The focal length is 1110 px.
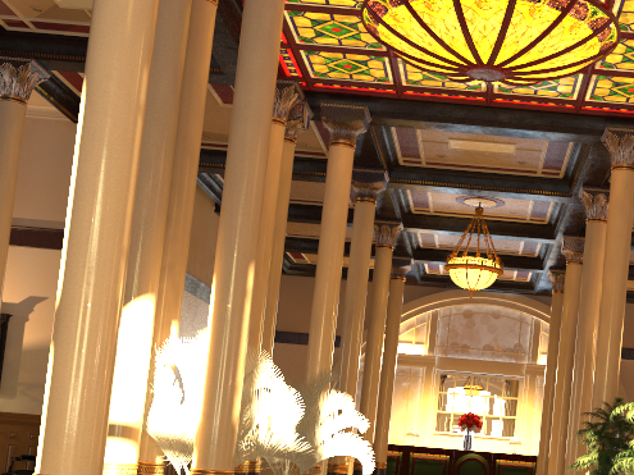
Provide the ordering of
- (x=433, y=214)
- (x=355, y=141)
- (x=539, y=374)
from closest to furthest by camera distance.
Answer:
1. (x=355, y=141)
2. (x=433, y=214)
3. (x=539, y=374)

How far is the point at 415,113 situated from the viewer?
635 inches

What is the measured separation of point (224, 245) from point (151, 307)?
2.74 feet

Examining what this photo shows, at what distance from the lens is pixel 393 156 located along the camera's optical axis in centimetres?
1917

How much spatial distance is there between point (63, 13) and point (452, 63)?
5.01 meters

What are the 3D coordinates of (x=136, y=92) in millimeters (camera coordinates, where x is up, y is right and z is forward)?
(791, -996, 6641)

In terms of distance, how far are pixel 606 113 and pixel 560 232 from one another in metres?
7.04

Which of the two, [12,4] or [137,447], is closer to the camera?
[137,447]

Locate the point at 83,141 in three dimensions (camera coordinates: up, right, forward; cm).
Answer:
(51, -127, 656)

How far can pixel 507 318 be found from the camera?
3108 centimetres

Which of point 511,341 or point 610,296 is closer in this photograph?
point 610,296

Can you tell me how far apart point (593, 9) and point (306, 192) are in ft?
37.4

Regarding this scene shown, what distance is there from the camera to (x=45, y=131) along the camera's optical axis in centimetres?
1939

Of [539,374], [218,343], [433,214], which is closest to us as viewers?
[218,343]

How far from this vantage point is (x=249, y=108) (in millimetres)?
10080

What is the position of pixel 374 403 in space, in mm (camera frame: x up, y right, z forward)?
(-3364, 1199, 22499)

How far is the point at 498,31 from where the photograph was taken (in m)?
12.1

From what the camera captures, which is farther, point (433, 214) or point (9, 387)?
point (433, 214)

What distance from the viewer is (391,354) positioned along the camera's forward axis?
2669cm

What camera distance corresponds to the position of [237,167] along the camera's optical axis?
9999 millimetres

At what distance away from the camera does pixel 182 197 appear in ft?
35.8

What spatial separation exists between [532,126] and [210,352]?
7.73 meters

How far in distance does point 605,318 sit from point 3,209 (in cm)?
806
